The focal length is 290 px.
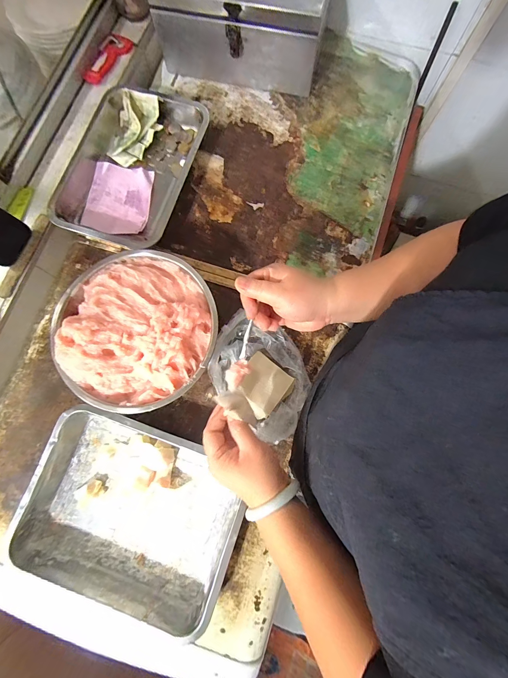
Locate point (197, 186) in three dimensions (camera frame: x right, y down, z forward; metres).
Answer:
(-0.110, -0.294, 0.554)

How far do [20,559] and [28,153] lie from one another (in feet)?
2.170

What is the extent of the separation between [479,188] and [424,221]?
187 millimetres

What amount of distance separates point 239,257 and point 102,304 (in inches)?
9.59

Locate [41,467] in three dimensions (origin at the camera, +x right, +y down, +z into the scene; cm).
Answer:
(-31.7, 19.1, 42.7)

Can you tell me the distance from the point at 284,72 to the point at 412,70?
315mm

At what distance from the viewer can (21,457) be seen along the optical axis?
46.7cm

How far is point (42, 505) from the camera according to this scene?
0.436m

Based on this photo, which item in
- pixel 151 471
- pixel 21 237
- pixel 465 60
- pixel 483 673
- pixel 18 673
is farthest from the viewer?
pixel 18 673

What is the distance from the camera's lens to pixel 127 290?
0.416 metres

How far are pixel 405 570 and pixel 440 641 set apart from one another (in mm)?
32

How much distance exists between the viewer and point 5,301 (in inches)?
19.00

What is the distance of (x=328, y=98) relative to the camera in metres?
0.586

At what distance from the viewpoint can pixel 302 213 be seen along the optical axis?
1.768ft

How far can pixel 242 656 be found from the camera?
1.366 ft

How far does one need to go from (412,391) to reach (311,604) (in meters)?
0.235

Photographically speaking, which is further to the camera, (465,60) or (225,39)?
(465,60)

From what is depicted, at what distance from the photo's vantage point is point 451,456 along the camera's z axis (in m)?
0.189

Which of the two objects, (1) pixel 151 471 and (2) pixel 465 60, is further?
(2) pixel 465 60

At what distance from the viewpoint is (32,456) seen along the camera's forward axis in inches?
18.32

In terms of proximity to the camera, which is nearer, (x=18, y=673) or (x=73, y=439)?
(x=73, y=439)

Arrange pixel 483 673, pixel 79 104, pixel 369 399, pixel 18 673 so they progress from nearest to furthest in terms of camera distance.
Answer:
1. pixel 483 673
2. pixel 369 399
3. pixel 79 104
4. pixel 18 673

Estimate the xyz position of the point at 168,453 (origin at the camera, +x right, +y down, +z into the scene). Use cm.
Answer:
(-13.4, 17.9, 44.8)
